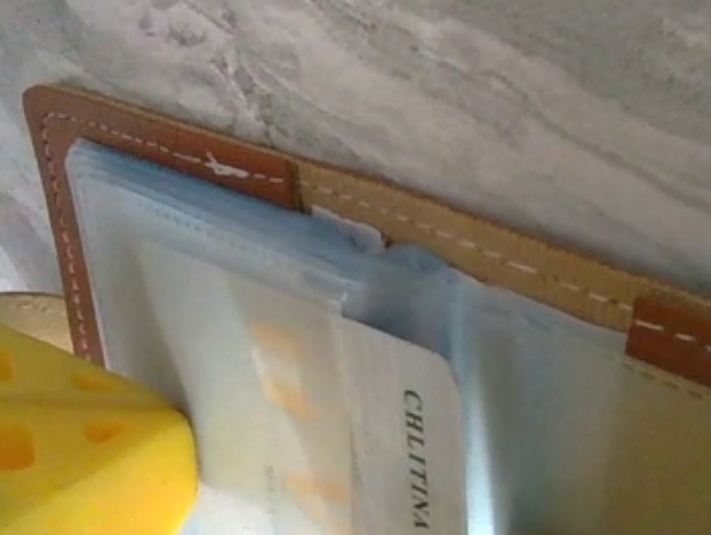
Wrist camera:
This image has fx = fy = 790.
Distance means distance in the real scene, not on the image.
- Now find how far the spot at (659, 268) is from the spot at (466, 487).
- Roughly 3.0 centimetres in a straight line.
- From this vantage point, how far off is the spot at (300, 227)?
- It's about 9.2 centimetres away.
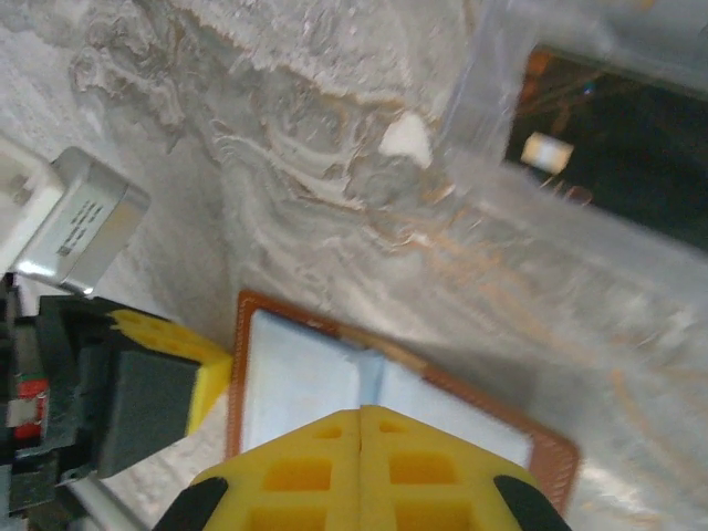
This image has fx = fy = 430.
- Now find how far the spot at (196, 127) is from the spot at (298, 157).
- Roughly 6.4 centimetres in a straight line.
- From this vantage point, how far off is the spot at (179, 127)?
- It's about 21.8 centimetres away.
